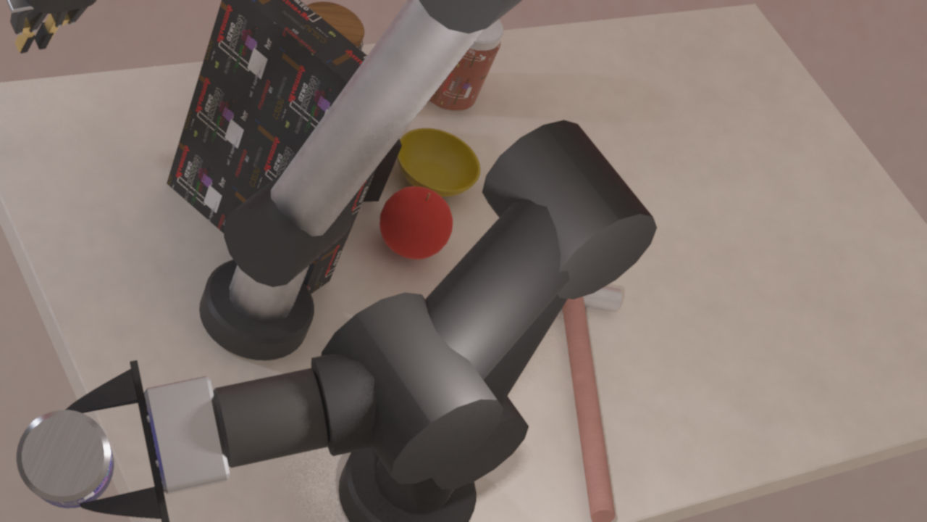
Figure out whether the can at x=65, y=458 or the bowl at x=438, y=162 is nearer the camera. The can
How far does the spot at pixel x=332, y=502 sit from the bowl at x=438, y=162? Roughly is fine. 0.5 m
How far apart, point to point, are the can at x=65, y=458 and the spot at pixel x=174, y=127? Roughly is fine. 0.8 m
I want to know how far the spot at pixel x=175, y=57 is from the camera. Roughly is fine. 3.5 m
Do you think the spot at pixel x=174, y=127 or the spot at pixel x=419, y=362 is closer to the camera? The spot at pixel x=419, y=362
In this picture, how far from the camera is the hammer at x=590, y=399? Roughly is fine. 1.9 m
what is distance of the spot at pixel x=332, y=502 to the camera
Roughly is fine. 1.8 m
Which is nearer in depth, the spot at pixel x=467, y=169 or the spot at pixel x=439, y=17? The spot at pixel x=439, y=17
